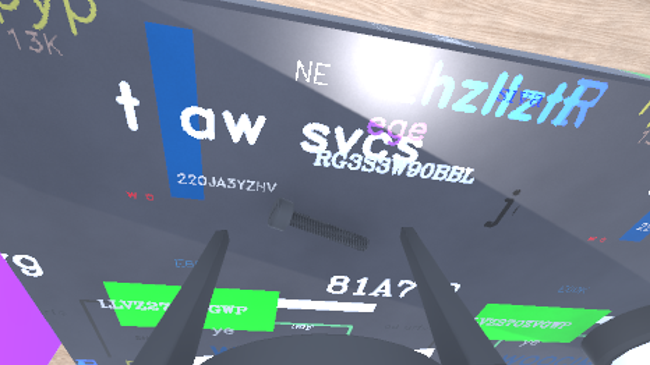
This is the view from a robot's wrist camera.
| fingertips to the bolt | 0.005 m |
| fingertips to the point at column 237, row 148 | 0.056 m |
| fingertips to the point at column 149, row 197 | 0.083 m |
| fingertips to the point at column 568, row 329 | 0.251 m |
